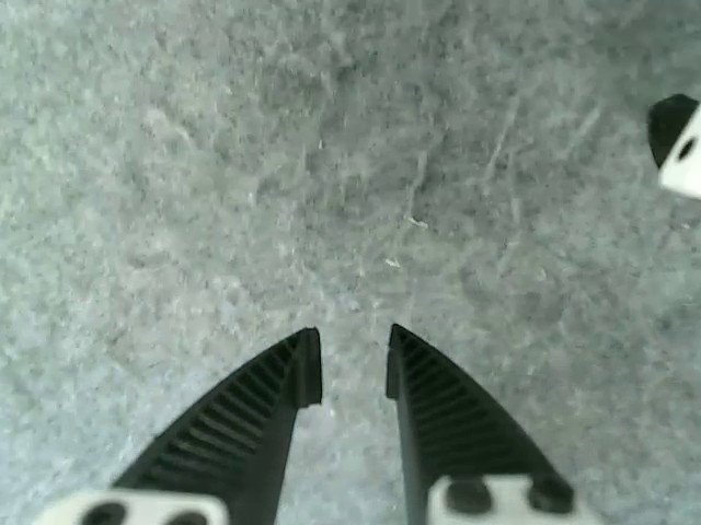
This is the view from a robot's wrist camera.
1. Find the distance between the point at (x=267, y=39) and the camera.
147 mm
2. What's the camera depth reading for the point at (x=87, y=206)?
162 mm
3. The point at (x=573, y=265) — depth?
162 mm
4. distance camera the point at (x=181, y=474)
81 mm
